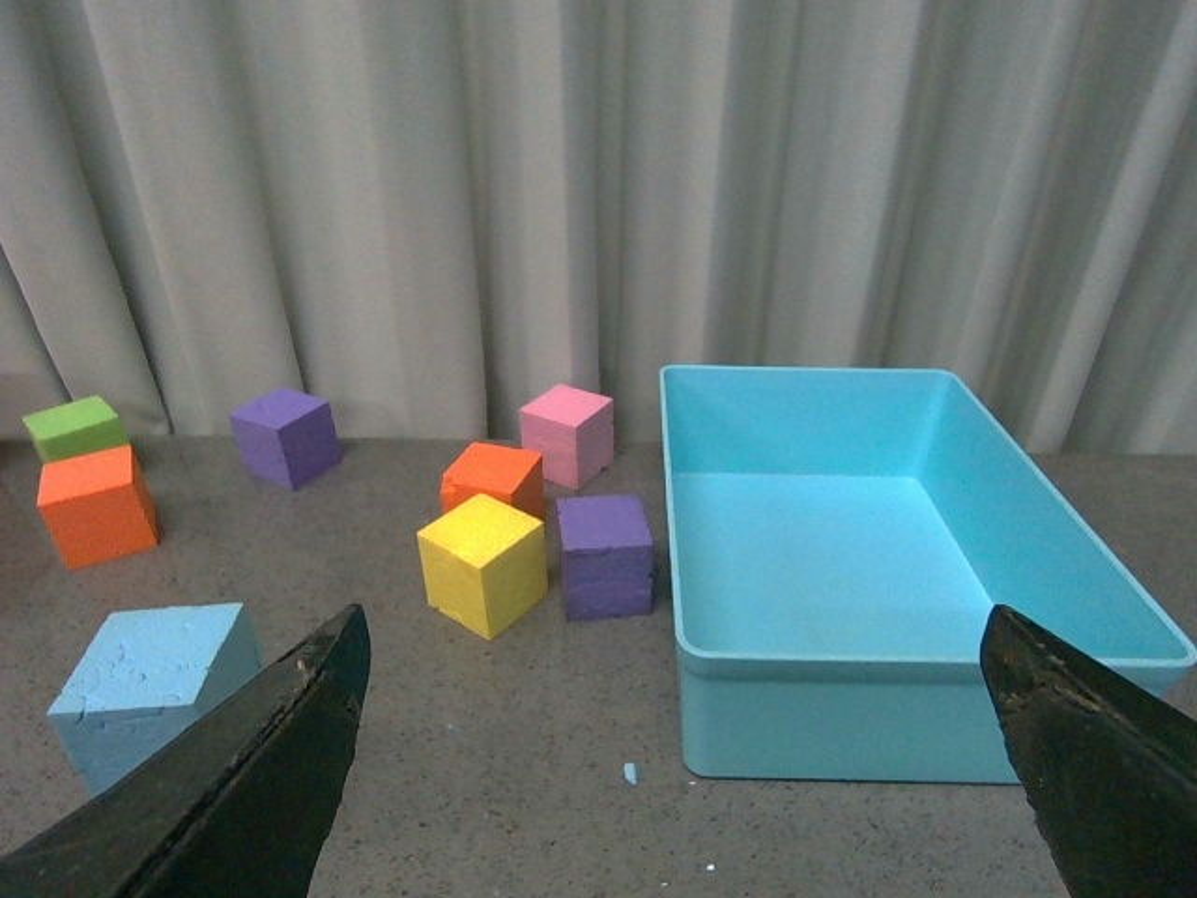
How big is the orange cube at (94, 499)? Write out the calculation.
Real size ≈ 8.3 cm
Opposite edges: (82, 456), (111, 559)
Size in the image = √((111 - 82)² + (559 - 456)²) = 107 px
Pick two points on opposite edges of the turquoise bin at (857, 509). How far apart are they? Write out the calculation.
Real size ≈ 27.8 cm
Opposite edges: (672, 570), (1135, 580)
Size in the image = √((1135 - 672)² + (580 - 570)²) = 463 px
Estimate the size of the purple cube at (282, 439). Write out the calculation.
Real size ≈ 8.3 cm
Opposite edges: (242, 455), (333, 421)
Size in the image = √((333 - 242)² + (455 - 421)²) = 97 px
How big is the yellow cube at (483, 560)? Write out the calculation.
Real size ≈ 8.5 cm
Opposite edges: (445, 513), (525, 611)
Size in the image = √((525 - 445)² + (611 - 513)²) = 127 px
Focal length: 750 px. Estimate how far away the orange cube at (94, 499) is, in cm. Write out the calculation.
Depth = focal length · real size / size in the image = 750 · 8.3 / 107 = 58.2 cm
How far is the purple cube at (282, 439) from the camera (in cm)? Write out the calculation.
Depth = focal length · real size / size in the image = 750 · 8.3 / 97 = 64.2 cm
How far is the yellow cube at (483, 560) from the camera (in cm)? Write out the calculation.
Depth = focal length · real size / size in the image = 750 · 8.5 / 127 = 50.2 cm
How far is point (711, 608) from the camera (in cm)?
51.0
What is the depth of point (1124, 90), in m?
0.594
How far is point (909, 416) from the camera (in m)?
0.627
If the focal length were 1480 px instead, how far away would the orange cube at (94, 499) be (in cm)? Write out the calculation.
Depth = focal length · real size / size in the image = 1480 · 8.3 / 107 = 114.8 cm
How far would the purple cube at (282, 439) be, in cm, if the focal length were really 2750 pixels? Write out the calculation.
Depth = focal length · real size / size in the image = 2750 · 8.3 / 97 = 235.3 cm
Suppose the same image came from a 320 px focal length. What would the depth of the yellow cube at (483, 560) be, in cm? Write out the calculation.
Depth = focal length · real size / size in the image = 320 · 8.5 / 127 = 21.4 cm
